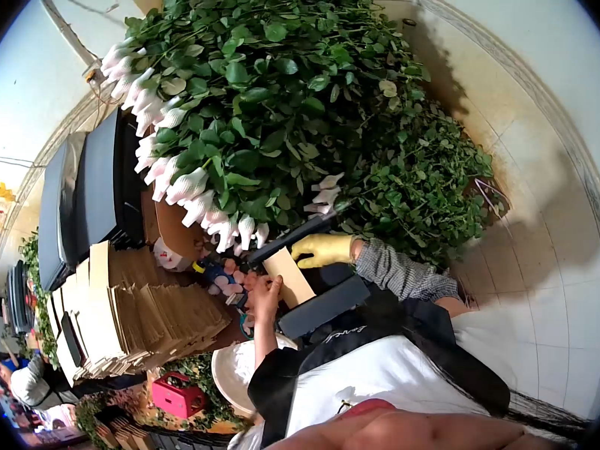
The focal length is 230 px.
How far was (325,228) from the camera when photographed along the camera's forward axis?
1.966 ft

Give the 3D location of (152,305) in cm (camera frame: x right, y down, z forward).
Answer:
(-34.0, 18.5, 42.7)

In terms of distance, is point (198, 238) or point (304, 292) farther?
point (198, 238)

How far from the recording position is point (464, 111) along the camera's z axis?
0.764 metres

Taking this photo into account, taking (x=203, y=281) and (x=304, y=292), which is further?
(x=203, y=281)

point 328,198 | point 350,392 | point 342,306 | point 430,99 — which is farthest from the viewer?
point 430,99

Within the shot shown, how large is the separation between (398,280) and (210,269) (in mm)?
594

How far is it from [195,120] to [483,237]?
4.871ft

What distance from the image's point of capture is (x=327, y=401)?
21.7 cm

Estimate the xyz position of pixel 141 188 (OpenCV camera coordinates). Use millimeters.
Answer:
(-505, -115, 601)

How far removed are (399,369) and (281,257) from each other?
0.408 m

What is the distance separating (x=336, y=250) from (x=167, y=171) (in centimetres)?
36.7

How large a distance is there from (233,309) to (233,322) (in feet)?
0.153

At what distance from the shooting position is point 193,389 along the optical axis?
124.1 cm

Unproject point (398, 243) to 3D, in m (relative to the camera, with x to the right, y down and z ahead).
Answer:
(0.276, 0.052, 0.602)

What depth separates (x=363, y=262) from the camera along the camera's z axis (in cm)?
45.5

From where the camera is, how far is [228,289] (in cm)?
70.5

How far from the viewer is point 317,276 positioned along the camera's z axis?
0.594 metres

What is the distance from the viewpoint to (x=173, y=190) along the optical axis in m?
0.346

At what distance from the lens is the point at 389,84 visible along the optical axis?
1.393 ft

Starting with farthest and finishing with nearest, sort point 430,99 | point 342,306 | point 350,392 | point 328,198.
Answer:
point 430,99
point 328,198
point 342,306
point 350,392

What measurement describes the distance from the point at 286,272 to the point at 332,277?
11.6 cm
